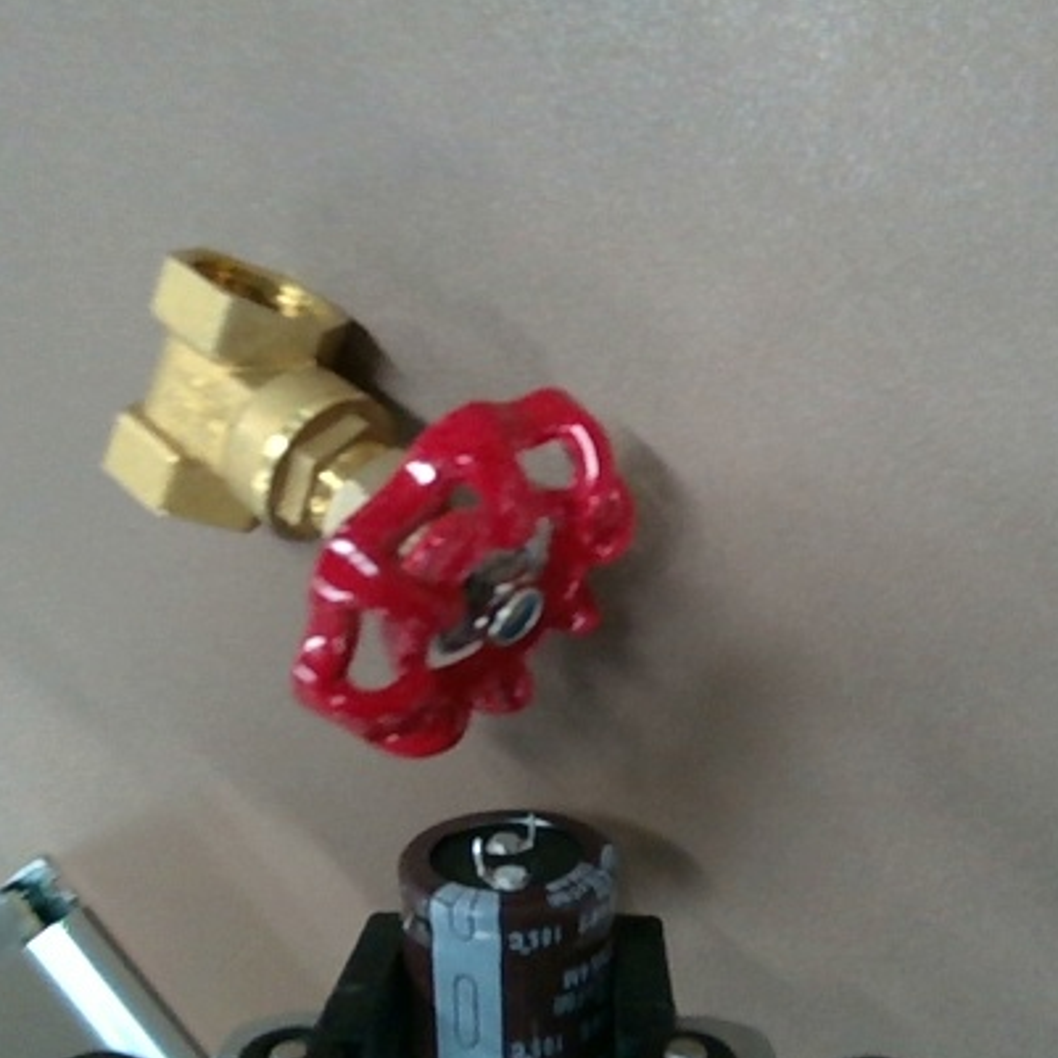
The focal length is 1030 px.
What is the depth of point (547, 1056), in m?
0.13
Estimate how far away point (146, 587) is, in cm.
18.0
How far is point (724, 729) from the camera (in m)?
0.15
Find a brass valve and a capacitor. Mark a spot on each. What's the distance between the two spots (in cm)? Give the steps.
Brass valve: pixel (246, 434), depth ≈ 13.6 cm
Capacitor: pixel (505, 887), depth ≈ 13.2 cm
Offset across the image ≈ 6.9 cm
Depth offset = 13.6 − 13.2 = 0.4 cm
Distance = √(offset across the image² + depth offset²) = √(6.9² + 0.4²) = 6.9 cm
